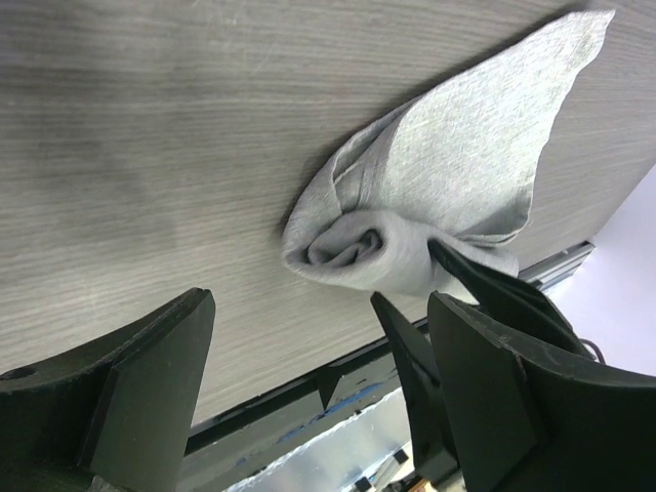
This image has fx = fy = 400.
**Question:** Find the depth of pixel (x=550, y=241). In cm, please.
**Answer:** 53.0

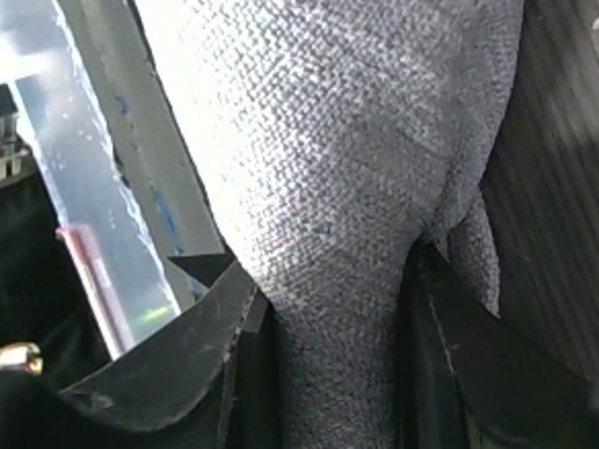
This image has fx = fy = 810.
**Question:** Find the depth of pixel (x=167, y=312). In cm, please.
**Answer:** 42.9

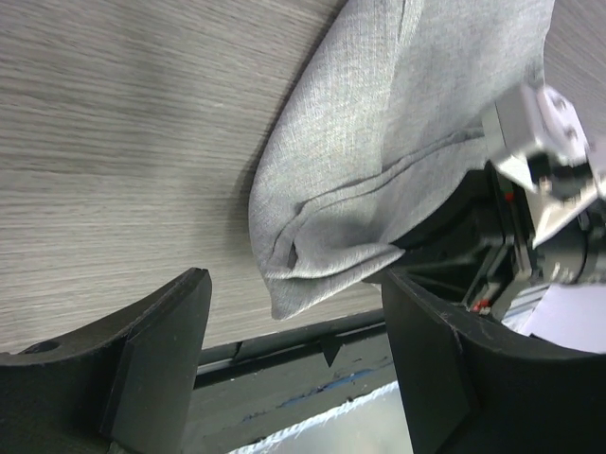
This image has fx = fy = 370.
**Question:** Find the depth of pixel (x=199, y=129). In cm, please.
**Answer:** 18.3

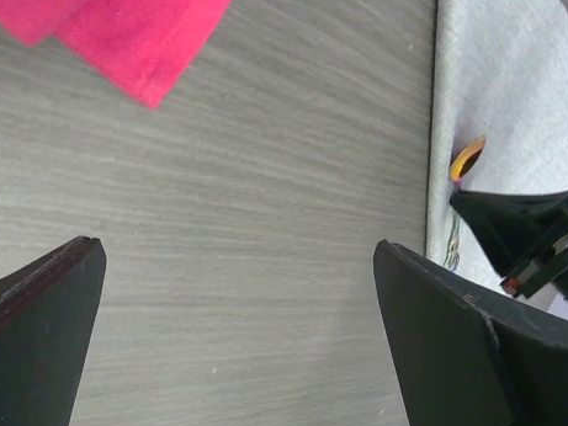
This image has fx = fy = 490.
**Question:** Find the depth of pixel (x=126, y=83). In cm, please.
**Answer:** 21.4

